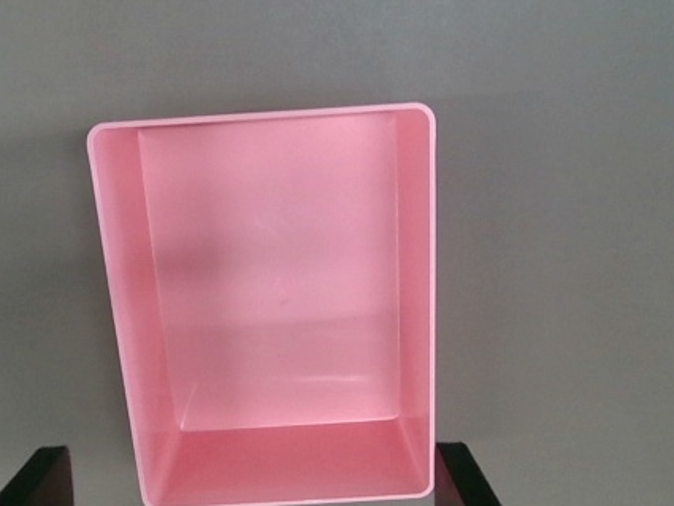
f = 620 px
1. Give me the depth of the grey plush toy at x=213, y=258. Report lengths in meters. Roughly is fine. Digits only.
no grey plush toy in view
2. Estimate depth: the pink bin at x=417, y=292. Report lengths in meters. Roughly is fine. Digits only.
0.50
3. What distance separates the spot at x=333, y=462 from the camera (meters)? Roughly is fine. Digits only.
0.55
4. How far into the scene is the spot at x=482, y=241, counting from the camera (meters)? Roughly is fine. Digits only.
0.56
